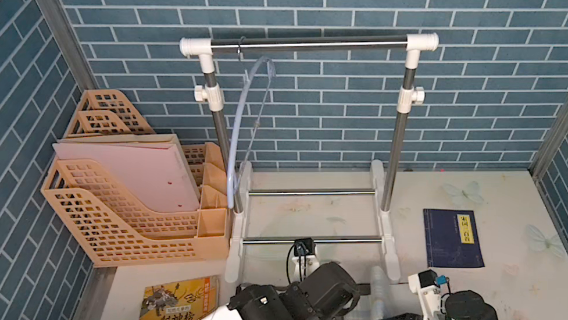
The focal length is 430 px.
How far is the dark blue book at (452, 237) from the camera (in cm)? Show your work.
Edge pixels: (425, 237), (480, 237)
Physical size ≈ 13.7 cm
Apparent size = 480 − 425 = 55 px
Distance from the camera = focal length × physical size ÷ apparent size = 430 × 13.7 ÷ 55 = 107.1 cm
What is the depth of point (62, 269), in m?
0.944
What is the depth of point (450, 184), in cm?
121.6
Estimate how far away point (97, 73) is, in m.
1.027
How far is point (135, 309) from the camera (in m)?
0.965
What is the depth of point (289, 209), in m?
1.147
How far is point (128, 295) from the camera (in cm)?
98.7
